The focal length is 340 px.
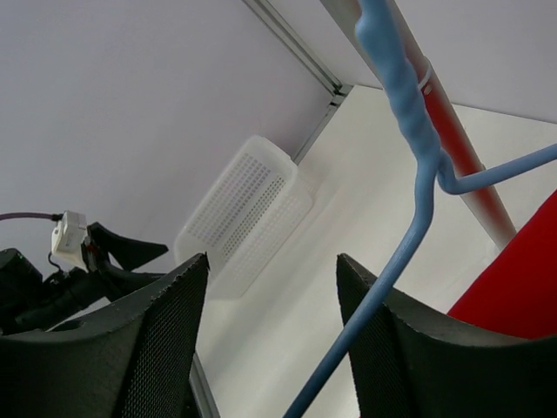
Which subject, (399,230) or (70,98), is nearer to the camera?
(399,230)

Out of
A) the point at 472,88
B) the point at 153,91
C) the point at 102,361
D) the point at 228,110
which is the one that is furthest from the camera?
the point at 228,110

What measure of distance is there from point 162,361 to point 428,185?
3.18 inches

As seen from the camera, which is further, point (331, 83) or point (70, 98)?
point (331, 83)

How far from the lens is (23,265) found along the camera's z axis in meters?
0.431

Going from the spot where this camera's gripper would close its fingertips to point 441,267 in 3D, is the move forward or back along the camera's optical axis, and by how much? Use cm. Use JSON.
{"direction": "forward", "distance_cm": 32.1}

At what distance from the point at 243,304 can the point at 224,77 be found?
49.2 centimetres

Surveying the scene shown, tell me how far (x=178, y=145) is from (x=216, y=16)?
0.277 meters

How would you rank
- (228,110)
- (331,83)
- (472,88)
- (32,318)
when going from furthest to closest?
(331,83) → (228,110) → (472,88) → (32,318)

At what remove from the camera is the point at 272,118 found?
2.738 feet

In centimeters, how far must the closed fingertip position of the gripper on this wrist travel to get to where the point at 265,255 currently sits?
56.0

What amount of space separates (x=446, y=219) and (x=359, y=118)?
1.031 ft

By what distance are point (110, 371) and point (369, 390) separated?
0.230 ft

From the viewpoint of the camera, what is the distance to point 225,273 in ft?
2.124

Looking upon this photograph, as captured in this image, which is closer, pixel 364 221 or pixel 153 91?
pixel 364 221

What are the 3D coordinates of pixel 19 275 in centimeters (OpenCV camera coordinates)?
(-32.7, 8.0, 42.5)

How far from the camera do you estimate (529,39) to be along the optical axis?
352mm

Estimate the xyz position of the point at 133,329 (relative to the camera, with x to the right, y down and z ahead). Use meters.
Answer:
(-0.031, 0.025, 0.073)

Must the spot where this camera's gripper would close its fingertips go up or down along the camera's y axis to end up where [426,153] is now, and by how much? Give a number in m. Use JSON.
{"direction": "up", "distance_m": 0.032}

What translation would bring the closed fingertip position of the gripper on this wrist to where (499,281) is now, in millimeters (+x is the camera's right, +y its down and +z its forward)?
(115, 15, 22)

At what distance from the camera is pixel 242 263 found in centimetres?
67.1

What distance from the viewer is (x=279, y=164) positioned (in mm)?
785

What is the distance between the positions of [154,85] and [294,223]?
15.68 inches

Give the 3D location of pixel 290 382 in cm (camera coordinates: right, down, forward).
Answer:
(2.0, 28.3, 56.2)

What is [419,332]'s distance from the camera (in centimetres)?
7.1

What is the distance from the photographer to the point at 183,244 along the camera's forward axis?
2.759ft

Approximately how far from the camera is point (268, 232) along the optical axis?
0.666m
